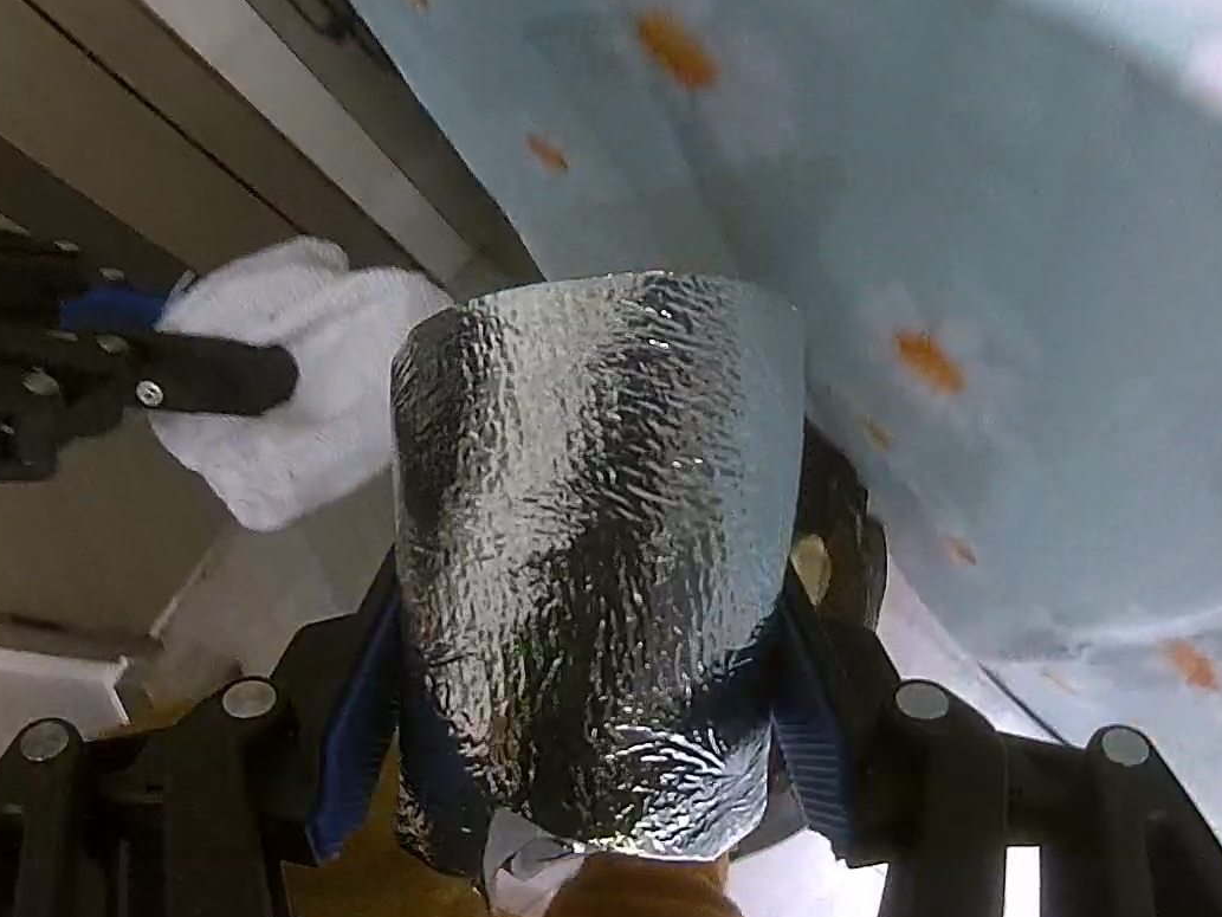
What depth would a depth sensor at the camera report for the white cloth (metres)? Answer in a sentence. Answer: The white cloth appears at a camera distance of 0.157m.
What width must the gripper clear to close on the foil pouch (metres)? Answer in a sentence. Answer: The real width of the foil pouch is roughly 0.051m.
Give me the range from the camera to the foil pouch. Report lengths in metres. Answer in a sentence. Answer: From where the picture was taken, the foil pouch is about 0.089m away.
